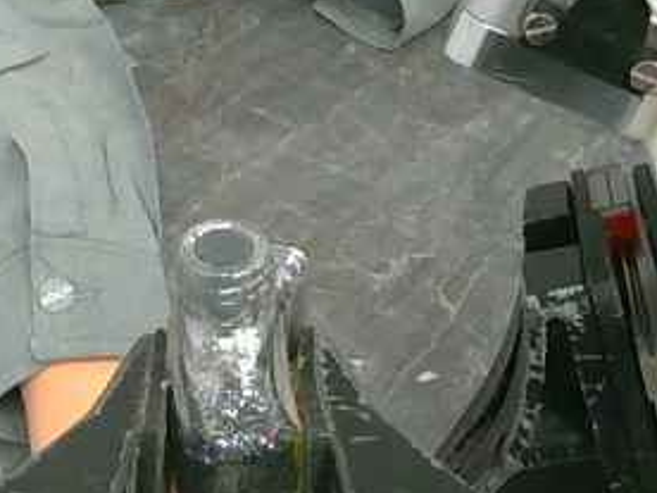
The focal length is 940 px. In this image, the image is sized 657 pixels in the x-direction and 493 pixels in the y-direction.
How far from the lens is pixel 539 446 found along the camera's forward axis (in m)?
0.191

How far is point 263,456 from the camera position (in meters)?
0.113

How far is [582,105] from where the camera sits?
0.551ft

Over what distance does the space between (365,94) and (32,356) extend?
254 millimetres

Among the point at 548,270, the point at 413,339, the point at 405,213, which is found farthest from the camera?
the point at 405,213

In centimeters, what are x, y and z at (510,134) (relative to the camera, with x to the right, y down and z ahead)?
(9.1, -5.7, 48.2)

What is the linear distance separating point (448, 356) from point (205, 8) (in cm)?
27.0

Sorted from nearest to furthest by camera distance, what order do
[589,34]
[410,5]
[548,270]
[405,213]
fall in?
[589,34] < [548,270] < [405,213] < [410,5]

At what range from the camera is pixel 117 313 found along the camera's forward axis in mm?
316

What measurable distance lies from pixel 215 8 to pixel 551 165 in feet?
0.696

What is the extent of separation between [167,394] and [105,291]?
20.2cm

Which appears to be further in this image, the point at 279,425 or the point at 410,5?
the point at 410,5

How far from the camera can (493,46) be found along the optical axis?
167 millimetres

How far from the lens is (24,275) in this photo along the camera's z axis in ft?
1.044

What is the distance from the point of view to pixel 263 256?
121 mm

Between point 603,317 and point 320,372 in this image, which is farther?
point 603,317

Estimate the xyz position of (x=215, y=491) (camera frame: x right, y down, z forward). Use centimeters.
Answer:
(-1.4, 3.0, 11.5)

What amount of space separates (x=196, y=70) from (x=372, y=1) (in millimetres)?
113

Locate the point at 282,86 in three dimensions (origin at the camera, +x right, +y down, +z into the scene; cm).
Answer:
(-2.5, -8.4, 49.1)

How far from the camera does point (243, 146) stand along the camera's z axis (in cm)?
45.3

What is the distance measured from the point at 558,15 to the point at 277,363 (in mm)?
82

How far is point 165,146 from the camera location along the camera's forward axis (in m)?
0.447

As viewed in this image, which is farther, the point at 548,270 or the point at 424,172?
the point at 424,172
